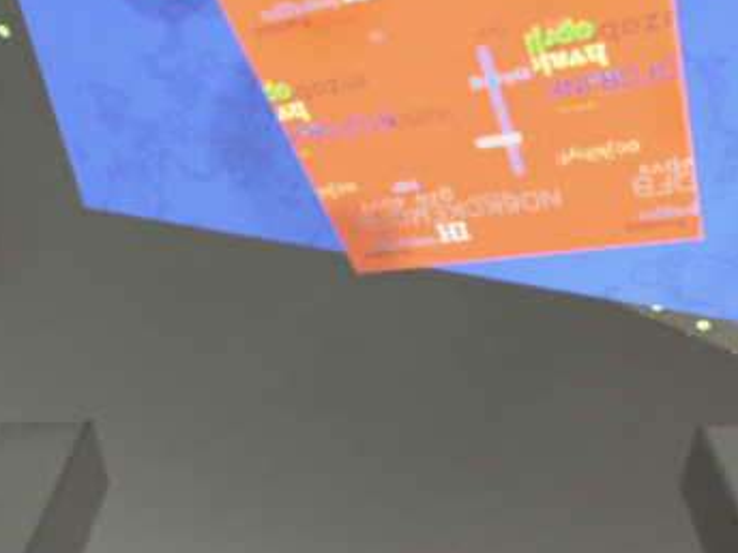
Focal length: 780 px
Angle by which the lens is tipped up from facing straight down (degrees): 49°
